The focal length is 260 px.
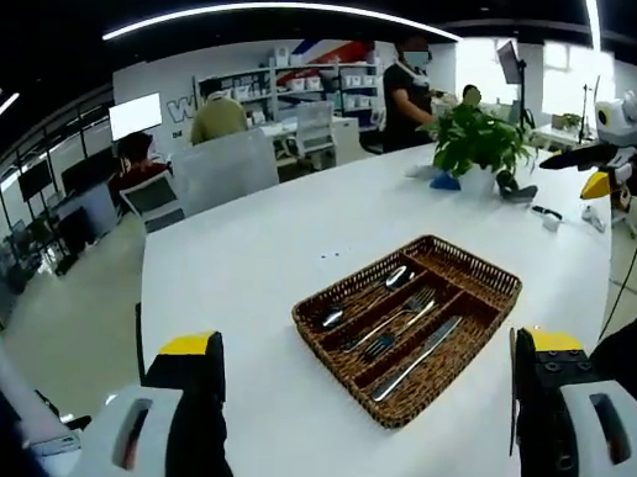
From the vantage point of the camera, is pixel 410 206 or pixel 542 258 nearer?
pixel 542 258

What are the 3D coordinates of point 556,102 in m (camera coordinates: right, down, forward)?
(4.194, -2.467, 2.721)

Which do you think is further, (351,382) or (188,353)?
(351,382)

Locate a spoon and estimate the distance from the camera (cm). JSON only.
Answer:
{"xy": [333, 318], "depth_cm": 44.3}

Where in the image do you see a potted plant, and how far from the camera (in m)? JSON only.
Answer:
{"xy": [478, 141], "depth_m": 0.633}

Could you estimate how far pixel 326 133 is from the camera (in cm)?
274.8

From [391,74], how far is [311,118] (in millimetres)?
1342

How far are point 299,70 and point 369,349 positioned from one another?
5482mm

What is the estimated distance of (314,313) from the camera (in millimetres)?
455

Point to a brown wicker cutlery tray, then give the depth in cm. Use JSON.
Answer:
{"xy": [484, 280], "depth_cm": 43.8}

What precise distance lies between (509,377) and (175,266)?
0.80 m

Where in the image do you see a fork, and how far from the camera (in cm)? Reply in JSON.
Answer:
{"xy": [415, 305], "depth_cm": 43.7}

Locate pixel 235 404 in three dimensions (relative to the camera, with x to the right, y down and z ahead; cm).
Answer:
(-13.6, 25.0, 32.3)

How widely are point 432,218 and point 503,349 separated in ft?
1.49

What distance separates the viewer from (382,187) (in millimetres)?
941

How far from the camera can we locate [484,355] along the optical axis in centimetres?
31.9

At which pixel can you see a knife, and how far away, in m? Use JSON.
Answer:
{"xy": [421, 356], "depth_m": 0.347}

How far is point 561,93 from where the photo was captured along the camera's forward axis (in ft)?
8.33

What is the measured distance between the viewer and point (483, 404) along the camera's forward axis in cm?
25.2

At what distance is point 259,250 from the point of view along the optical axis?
0.68 metres

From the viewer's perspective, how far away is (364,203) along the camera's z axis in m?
0.84

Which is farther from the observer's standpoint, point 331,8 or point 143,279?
point 331,8
